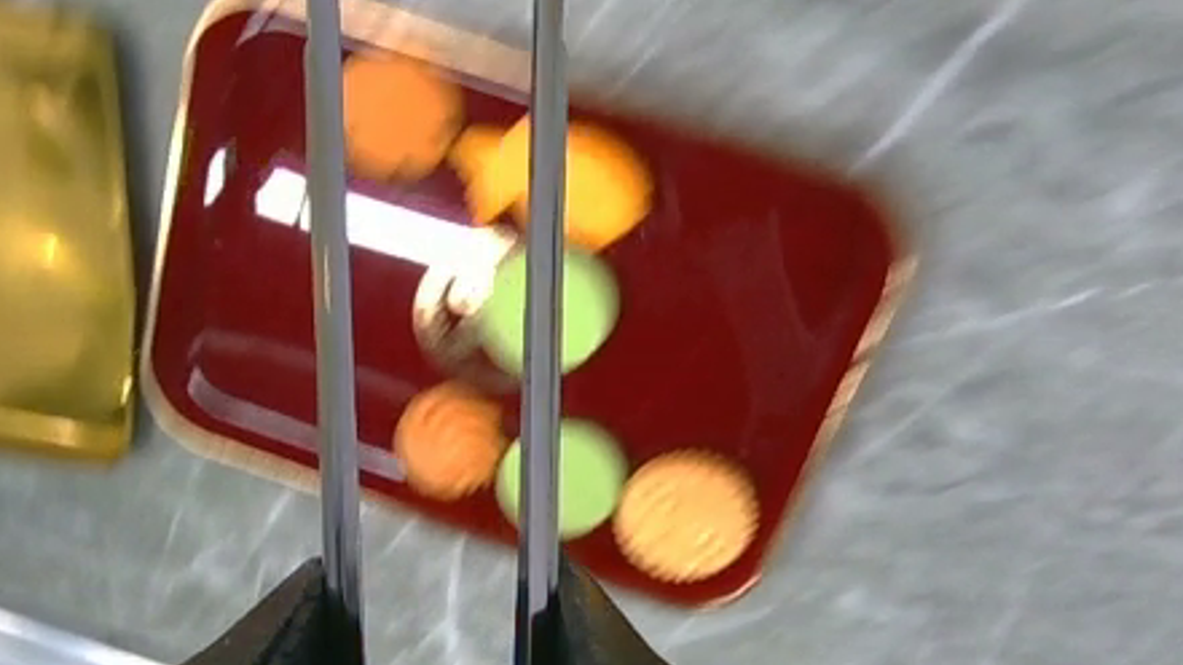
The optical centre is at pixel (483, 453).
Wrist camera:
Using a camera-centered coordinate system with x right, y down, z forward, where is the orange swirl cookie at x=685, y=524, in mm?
[73, 26, 381]

